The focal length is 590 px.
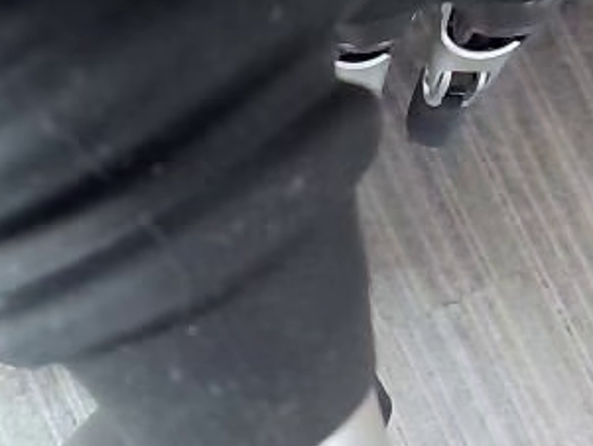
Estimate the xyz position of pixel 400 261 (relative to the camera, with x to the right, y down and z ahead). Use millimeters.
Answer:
(103, 41, 626)

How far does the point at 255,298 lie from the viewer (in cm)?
6.1

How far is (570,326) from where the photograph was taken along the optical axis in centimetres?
63.6

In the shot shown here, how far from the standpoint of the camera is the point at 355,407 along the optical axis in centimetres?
7.0

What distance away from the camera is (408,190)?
0.632 meters

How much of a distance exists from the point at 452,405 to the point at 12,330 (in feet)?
2.020

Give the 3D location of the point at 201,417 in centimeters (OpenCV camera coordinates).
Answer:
(-1.1, 2.2, 6.5)

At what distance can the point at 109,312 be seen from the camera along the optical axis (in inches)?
2.32

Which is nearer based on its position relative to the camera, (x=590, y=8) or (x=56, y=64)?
(x=56, y=64)

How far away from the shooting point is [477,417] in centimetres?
62.2

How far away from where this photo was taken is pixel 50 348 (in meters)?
0.063

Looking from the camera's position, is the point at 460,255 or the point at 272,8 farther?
the point at 460,255

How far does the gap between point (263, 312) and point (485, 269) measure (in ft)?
1.975

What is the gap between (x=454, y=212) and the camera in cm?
63.4

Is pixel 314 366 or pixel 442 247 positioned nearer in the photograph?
pixel 314 366

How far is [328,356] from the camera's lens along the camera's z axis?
6.7cm

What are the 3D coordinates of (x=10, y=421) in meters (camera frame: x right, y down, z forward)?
(-0.310, 0.217, 0.592)

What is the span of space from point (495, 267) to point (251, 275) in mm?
608

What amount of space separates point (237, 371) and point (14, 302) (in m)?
0.025

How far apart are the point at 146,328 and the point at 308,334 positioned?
0.018 m

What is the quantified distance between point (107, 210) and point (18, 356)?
2.8 centimetres
